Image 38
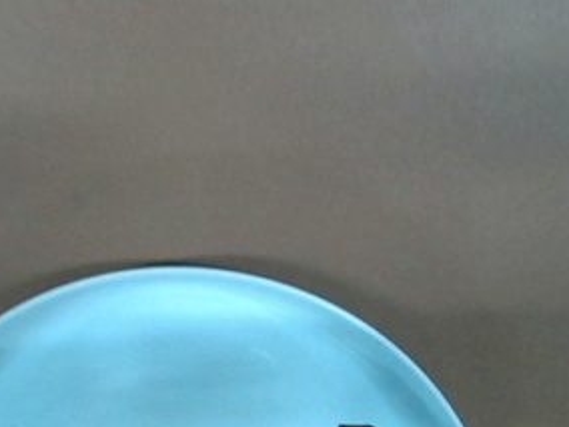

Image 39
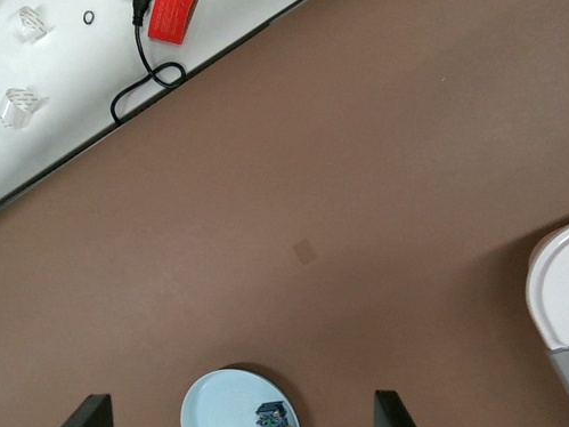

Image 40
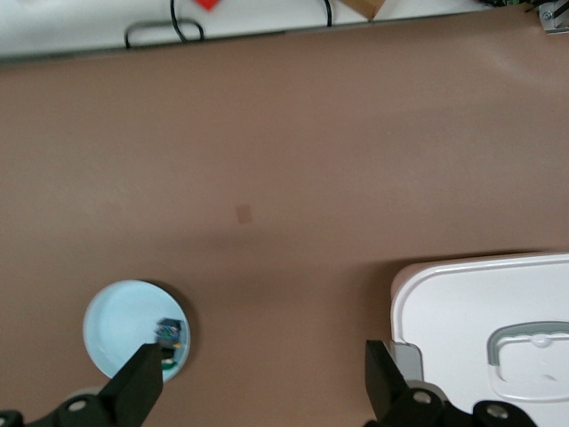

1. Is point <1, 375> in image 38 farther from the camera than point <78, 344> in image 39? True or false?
false
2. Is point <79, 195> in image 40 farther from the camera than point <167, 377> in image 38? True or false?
true
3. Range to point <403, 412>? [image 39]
12.9 centimeters
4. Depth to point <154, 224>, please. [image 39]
64.5 centimeters
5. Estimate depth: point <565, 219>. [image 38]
24.3 centimeters
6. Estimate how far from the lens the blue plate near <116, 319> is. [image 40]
59.7 centimeters
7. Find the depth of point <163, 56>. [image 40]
55.9 centimeters
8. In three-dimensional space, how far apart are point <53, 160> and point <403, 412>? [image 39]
70.3 centimeters
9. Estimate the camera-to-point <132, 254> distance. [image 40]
58.8 centimeters
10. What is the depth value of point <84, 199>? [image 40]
58.9 centimeters
